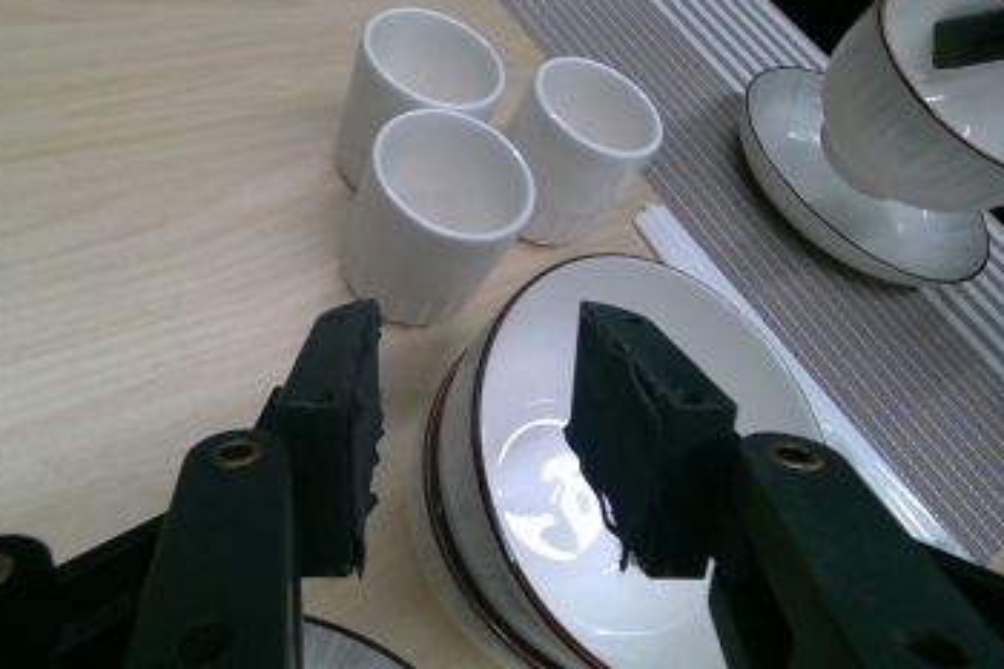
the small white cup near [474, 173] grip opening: 56 millimeters
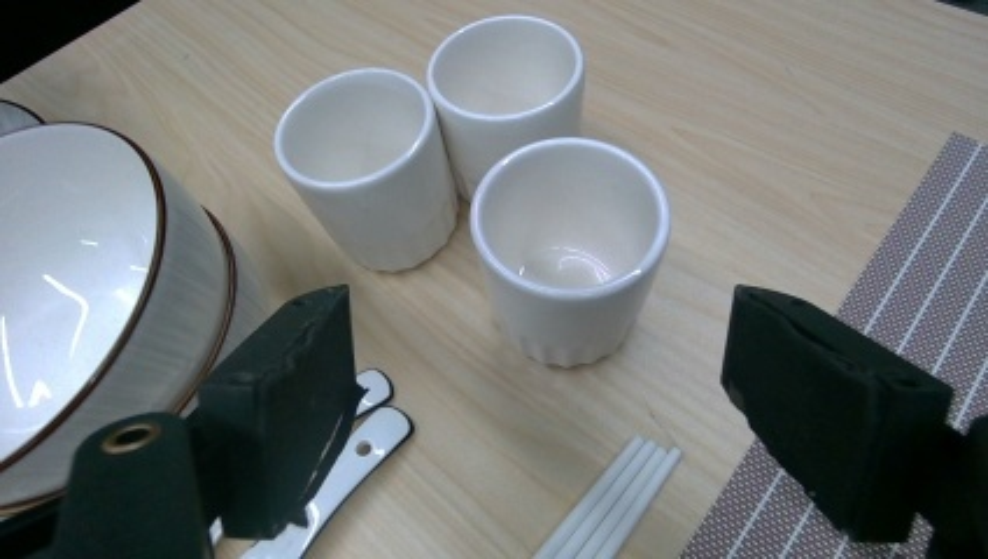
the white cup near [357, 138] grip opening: 57 millimeters
